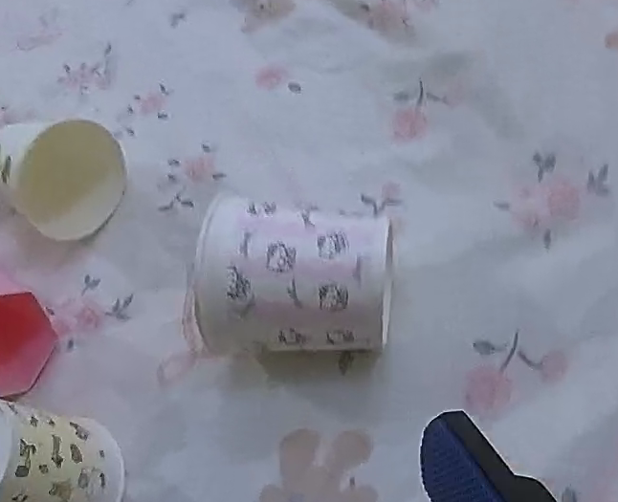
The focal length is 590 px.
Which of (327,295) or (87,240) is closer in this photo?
(327,295)

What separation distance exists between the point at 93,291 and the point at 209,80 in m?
0.155

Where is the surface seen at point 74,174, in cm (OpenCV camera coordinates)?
(-13.1, -4.4, 31.2)

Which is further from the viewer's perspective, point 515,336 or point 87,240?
point 87,240

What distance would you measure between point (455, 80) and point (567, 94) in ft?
0.200

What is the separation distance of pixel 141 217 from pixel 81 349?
0.272 feet

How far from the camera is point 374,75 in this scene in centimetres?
32.2

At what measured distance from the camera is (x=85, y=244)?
33.1 centimetres

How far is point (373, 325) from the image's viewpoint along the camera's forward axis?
0.219 metres

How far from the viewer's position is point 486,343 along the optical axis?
0.235 metres

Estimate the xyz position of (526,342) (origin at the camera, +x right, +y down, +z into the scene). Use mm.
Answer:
(90, 37, 229)

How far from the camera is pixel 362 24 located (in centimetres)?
34.1

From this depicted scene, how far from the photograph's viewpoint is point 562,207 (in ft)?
0.811

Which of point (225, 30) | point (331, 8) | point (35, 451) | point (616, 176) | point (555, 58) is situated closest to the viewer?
point (35, 451)

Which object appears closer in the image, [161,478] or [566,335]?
[566,335]

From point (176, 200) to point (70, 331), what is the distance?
0.095m

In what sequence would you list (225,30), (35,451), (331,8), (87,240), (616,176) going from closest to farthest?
(35,451) → (616,176) → (87,240) → (331,8) → (225,30)

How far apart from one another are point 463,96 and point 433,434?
0.219 metres

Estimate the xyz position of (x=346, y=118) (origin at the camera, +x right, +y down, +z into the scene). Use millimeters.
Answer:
(22, -72, 318)

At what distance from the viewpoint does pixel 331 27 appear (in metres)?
0.351

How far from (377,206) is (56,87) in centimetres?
28.4

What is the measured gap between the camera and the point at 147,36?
41.4 centimetres

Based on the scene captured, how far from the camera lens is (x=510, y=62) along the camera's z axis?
285mm
